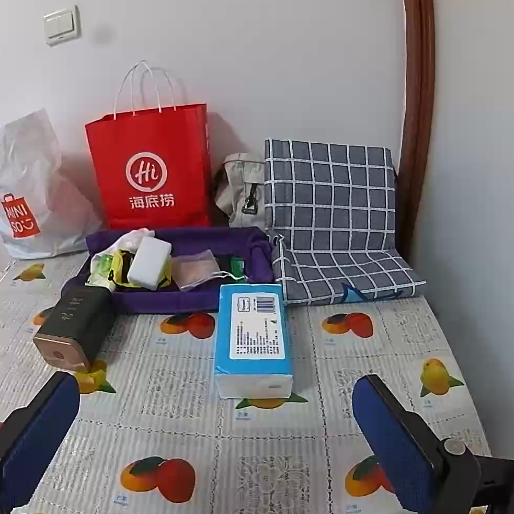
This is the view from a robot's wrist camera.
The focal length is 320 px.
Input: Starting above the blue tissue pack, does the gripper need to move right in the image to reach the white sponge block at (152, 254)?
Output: No
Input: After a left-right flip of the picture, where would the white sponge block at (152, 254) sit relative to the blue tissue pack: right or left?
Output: Right
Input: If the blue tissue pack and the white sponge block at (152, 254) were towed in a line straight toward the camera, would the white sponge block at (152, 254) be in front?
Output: No
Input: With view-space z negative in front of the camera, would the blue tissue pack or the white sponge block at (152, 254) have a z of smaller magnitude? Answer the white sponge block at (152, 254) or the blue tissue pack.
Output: The blue tissue pack
